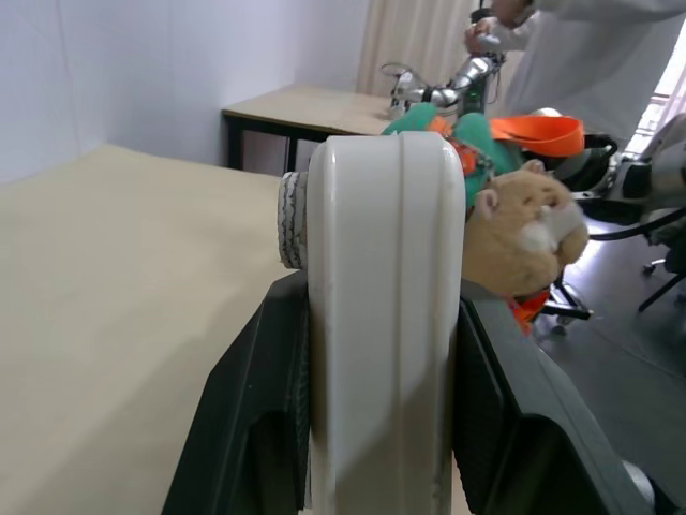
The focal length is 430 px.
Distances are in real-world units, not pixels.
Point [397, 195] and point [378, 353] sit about 0.027 m from each other.
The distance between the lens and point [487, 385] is 0.062 m.
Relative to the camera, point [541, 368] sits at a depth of 0.062 m.
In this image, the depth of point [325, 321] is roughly 0.072 m.
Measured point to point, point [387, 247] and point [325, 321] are 0.016 m apart.
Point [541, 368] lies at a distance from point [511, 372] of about 0.005 m.
